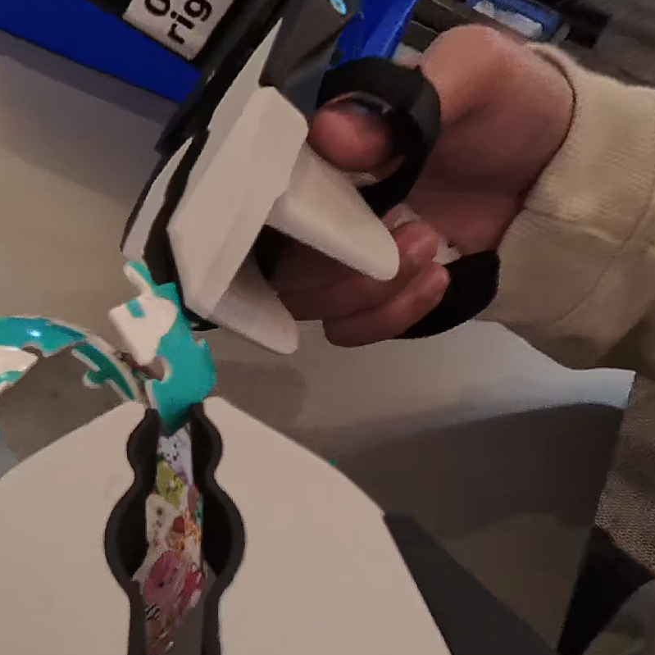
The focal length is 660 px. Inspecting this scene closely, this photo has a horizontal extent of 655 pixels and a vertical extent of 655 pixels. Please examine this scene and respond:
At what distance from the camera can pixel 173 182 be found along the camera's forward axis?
19.1 centimetres

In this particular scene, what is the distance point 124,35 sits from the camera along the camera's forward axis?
48.6 centimetres

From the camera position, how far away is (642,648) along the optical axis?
33.9cm

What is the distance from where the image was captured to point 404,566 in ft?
0.28

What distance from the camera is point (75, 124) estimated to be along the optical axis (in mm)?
460

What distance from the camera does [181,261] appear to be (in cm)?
15.0

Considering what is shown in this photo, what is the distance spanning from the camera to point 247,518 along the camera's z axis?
9.0 centimetres

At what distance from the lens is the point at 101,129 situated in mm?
466
